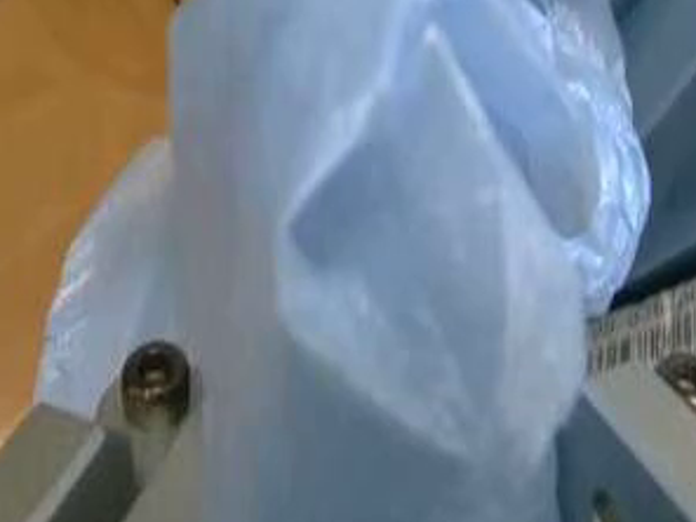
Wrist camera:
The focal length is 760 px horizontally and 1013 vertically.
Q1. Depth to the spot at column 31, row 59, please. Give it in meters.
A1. Somewhere near 1.03 meters.

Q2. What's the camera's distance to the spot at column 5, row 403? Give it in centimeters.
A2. About 88 centimeters.

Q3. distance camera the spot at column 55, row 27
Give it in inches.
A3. Maybe 42 inches.

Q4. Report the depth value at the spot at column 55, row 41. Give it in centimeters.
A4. Estimated at 105 centimeters.

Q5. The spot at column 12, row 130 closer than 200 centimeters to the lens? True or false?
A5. True

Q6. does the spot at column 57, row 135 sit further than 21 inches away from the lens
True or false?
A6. True

